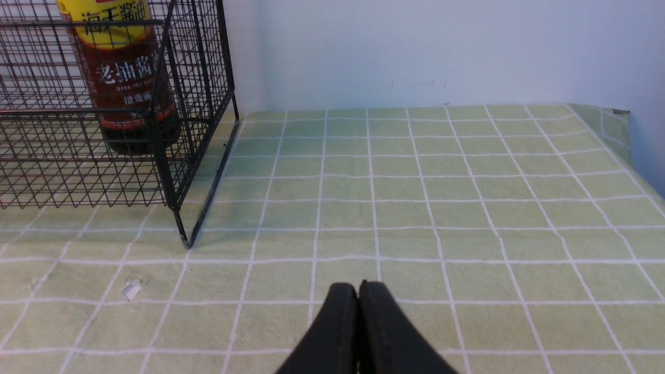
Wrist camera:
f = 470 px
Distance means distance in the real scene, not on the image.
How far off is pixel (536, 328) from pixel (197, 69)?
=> It comes to 37.0 cm.
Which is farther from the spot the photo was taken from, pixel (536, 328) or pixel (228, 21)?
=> Farther: pixel (228, 21)
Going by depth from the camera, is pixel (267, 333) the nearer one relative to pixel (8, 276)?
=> yes
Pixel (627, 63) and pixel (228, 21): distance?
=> That's roughly 45.4 cm.
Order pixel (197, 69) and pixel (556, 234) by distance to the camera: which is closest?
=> Pixel (556, 234) is the nearer one.
